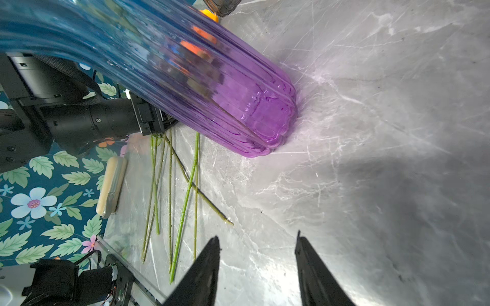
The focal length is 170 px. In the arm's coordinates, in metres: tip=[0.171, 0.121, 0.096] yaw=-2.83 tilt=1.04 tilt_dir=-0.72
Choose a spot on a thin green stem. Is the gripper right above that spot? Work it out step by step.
Thin green stem: pixel (196, 150)
Spot straight below the gripper: (318, 234)
Gap right in the image ≈ -0.210 m
Gap up in the image ≈ 0.125 m
Image right, in the arm's axes = (cos(yaw), sin(yaw)) = (cos(-2.83), sin(-2.83)) = (-0.952, -0.307)
Image up, in the arm's axes = (-sin(yaw), cos(yaw)) = (0.307, -0.952)
Move = gap right × image right + gap up × image up = -0.210 × (-0.952, -0.307) + 0.125 × (0.307, -0.952) = (0.238, -0.055) m
New position = tip + move = (0.171, 0.121) + (0.238, -0.055) = (0.409, 0.066) m
Distance to move = √(0.238² + (-0.055)²) = 0.244 m
Lined up (within 0.02 m)? 0.244 ≥ 0.02, so no
